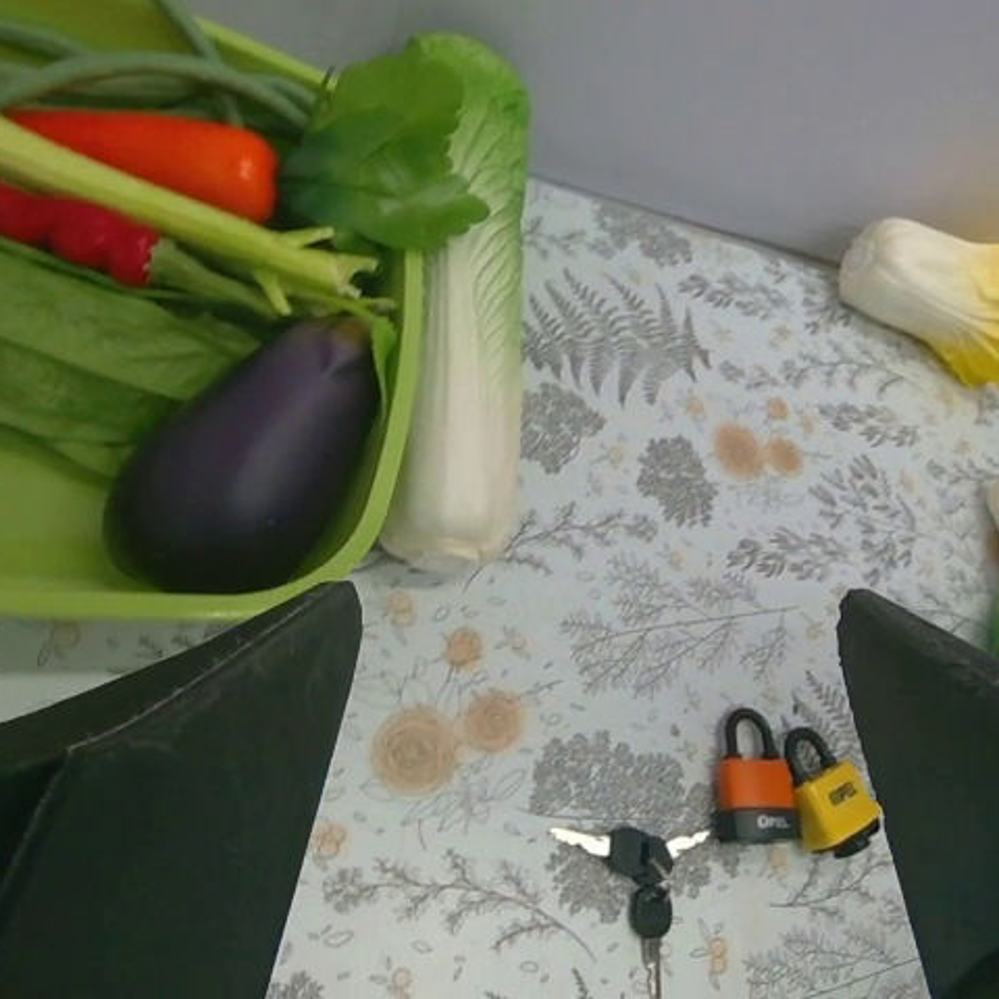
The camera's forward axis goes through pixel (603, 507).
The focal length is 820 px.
Where would the carrot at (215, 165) be in the camera's coordinate system (x right, y down, z forward)? Give x, y, z in centimeters. -> (-16.8, -14.7, 34.9)
From the spot where the gripper fingertips meet, where is the eggplant? I want three numbers in centimeters, along the camera axes x right, y down, z forward. -> (-14.3, -2.1, 16.0)
